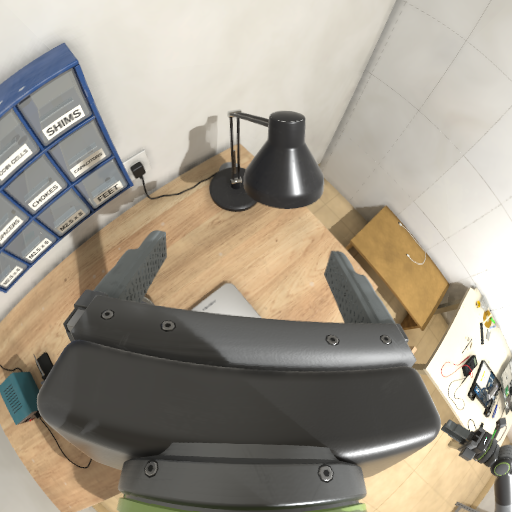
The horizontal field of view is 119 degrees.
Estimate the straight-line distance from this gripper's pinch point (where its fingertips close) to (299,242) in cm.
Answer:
58.9

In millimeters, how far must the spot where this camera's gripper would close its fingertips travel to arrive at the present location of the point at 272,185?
210

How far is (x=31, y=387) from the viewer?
44.8 centimetres

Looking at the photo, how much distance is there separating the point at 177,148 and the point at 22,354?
85.5cm

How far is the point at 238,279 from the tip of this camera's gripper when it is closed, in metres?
0.520

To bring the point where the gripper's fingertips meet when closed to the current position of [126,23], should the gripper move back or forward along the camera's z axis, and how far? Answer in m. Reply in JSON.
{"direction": "forward", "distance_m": 0.102}

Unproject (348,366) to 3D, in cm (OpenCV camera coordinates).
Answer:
(2.7, 3.2, 6.3)

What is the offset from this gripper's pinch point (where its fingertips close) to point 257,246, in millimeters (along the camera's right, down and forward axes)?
(10, -26, 553)

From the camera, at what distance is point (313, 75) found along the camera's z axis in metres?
0.769

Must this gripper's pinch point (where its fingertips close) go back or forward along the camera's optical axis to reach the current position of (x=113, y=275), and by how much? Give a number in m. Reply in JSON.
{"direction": "back", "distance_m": 0.060}

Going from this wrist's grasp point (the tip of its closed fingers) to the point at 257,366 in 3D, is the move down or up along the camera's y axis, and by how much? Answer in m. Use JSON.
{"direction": "down", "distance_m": 0.031}

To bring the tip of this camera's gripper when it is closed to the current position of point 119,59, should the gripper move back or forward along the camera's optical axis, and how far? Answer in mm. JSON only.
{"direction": "forward", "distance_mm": 162}

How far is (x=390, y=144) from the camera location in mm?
1125

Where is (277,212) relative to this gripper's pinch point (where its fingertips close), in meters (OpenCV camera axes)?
(0.073, -0.134, 0.599)

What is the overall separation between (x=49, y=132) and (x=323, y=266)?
724 millimetres

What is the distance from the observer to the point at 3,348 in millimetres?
492

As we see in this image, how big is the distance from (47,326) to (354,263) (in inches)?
39.16

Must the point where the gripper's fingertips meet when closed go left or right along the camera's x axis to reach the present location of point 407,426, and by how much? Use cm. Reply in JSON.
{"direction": "right", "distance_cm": 4.4}

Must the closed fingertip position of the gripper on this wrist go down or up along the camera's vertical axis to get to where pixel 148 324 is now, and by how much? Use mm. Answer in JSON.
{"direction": "down", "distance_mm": 22}

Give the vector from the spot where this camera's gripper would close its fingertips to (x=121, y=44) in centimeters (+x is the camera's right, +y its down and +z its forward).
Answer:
(-25.3, -40.5, 13.6)
